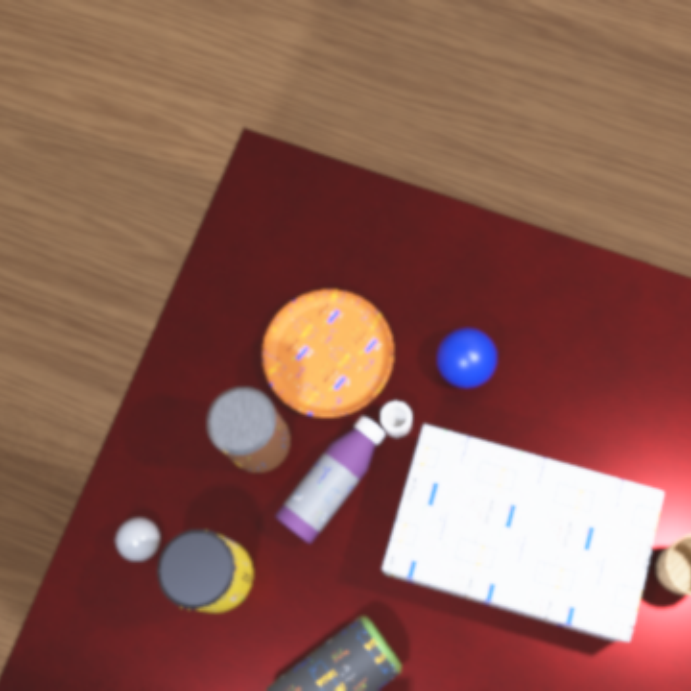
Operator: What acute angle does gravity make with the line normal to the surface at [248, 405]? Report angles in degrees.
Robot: approx. 0 deg
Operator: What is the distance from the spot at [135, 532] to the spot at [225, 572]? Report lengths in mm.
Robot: approx. 133 mm
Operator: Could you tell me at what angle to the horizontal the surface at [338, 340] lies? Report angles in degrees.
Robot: approx. 0 deg
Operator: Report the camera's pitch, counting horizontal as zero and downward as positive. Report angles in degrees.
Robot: approx. 74 deg
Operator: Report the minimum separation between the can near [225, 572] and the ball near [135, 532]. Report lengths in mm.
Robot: approx. 28 mm
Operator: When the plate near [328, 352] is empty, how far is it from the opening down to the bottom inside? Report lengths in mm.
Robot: approx. 14 mm
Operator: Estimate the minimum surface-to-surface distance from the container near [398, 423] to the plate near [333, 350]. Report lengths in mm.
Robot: approx. 19 mm
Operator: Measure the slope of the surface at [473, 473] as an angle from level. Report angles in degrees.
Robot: approx. 0 deg
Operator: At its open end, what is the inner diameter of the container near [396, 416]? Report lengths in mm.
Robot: approx. 25 mm
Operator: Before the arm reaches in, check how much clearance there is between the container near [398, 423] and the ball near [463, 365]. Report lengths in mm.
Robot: approx. 52 mm
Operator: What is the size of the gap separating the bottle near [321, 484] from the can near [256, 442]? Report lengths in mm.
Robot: approx. 34 mm
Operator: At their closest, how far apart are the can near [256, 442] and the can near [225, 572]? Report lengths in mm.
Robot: approx. 74 mm
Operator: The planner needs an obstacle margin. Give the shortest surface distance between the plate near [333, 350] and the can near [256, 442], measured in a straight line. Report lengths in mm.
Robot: approx. 16 mm
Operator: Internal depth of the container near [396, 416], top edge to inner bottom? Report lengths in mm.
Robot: approx. 25 mm
